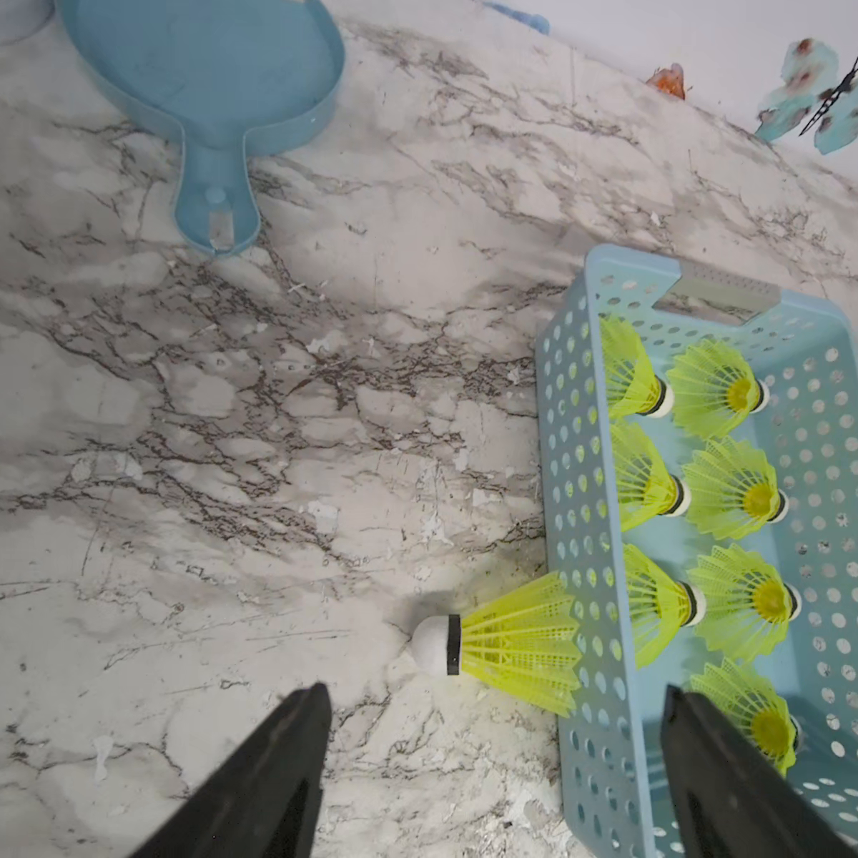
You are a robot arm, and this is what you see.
If this photo were printed as a transparency, would the blue dish near (222, 73) appear on the left or right when viewed face-up?
Left.
Would the blue dish near (222, 73) have to move leftward in the picture to reach its centre?
No.
